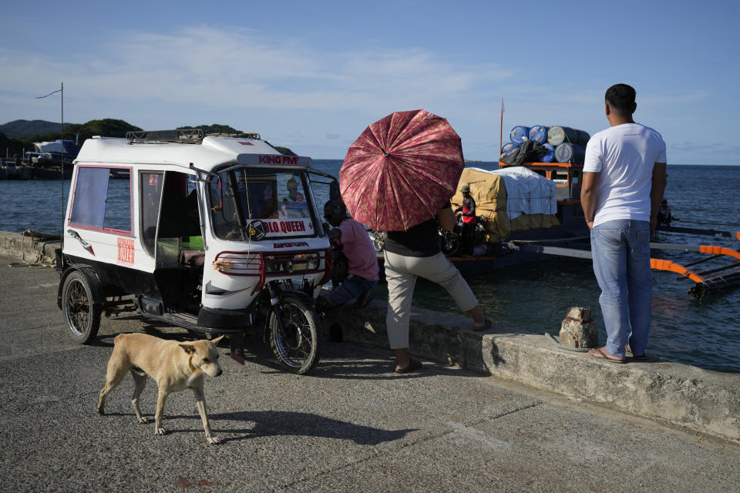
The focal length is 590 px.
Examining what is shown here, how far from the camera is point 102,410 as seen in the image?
4684 millimetres

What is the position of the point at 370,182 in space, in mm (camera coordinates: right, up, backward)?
(3, 572, -5352)

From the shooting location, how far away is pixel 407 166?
207 inches

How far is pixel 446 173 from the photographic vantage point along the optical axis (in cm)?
520

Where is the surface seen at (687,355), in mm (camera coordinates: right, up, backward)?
(5862, -2016, -10992)

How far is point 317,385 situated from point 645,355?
9.40 ft

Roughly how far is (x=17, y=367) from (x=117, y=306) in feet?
4.78

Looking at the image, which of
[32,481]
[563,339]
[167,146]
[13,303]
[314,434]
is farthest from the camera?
[13,303]

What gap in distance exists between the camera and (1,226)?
3938 centimetres

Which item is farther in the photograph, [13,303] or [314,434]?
[13,303]

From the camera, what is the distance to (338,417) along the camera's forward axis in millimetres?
4672

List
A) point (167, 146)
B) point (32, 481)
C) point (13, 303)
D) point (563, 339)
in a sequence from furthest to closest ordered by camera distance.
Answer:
1. point (13, 303)
2. point (167, 146)
3. point (563, 339)
4. point (32, 481)

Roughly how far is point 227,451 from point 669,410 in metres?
3.29

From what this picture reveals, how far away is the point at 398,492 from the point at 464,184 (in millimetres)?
16556

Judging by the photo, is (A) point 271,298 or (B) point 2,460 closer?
(B) point 2,460

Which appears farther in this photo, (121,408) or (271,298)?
(271,298)

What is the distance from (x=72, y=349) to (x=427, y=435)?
433 cm

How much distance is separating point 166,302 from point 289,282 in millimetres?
1393

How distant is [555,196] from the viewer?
2231 centimetres

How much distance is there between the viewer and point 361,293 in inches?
268

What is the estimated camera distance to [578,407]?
4.88m

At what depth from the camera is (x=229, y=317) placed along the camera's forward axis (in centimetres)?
575

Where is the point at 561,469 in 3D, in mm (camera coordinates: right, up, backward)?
(1235, -1439, -3836)
